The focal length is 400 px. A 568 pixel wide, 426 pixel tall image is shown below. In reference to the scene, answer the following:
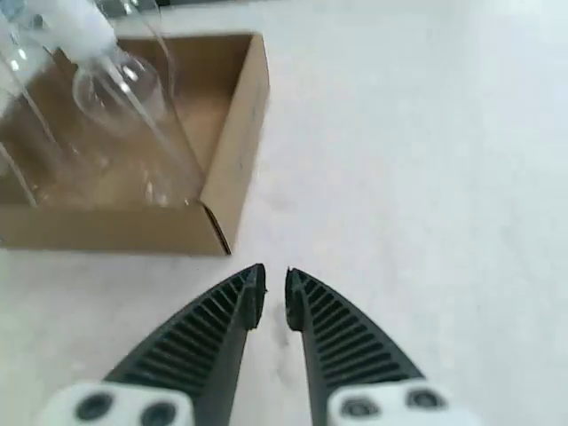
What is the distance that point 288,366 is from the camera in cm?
19.9

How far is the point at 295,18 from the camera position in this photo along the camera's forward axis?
1.379ft

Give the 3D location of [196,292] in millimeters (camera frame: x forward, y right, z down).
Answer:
(229, -55, 45)

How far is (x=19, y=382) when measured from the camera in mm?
205

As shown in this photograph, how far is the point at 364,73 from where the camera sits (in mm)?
347

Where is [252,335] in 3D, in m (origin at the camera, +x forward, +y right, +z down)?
(0.210, -0.021, 0.064)

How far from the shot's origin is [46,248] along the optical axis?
258mm

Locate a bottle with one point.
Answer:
(125, 89)

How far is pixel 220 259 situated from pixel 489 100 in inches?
9.25

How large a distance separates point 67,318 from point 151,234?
0.07m

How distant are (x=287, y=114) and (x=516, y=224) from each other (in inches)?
7.15

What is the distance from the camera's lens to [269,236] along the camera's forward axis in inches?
9.78

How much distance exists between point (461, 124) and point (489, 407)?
7.63 inches

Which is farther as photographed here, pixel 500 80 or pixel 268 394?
pixel 500 80

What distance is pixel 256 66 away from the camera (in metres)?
0.30

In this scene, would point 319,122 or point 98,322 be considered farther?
point 319,122

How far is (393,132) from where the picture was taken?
0.970 ft
